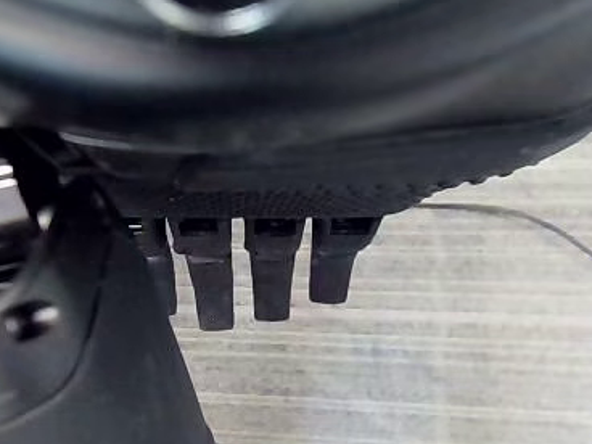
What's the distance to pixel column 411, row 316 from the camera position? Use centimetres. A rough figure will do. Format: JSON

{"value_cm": 60}

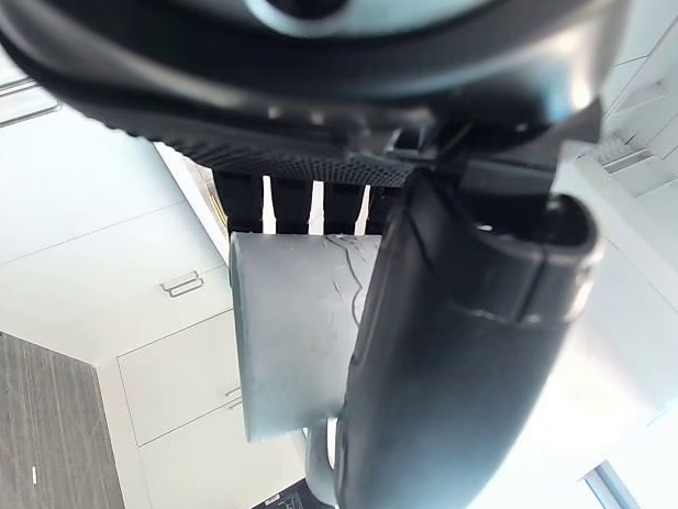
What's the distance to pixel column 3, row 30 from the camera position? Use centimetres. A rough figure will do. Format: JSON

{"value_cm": 6}

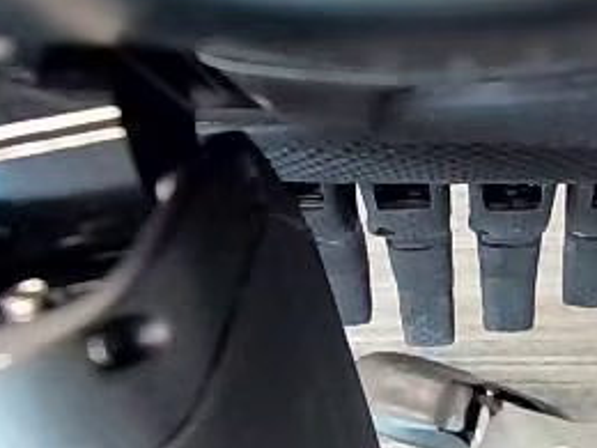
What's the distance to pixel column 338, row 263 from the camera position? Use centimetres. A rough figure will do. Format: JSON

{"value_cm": 12}

